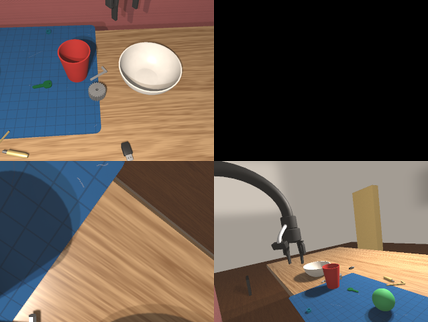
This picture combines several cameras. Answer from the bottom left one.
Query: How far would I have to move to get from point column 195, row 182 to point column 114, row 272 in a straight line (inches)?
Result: It's about 27.7 in.
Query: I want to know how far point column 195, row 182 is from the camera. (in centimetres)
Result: I'd say 80.1 cm.
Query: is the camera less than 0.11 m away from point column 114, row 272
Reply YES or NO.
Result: NO
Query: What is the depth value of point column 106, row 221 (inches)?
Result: The depth is 7.5 in.
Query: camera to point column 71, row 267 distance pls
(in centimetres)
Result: That's 20.3 cm.
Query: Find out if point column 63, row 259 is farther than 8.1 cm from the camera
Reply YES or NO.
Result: YES
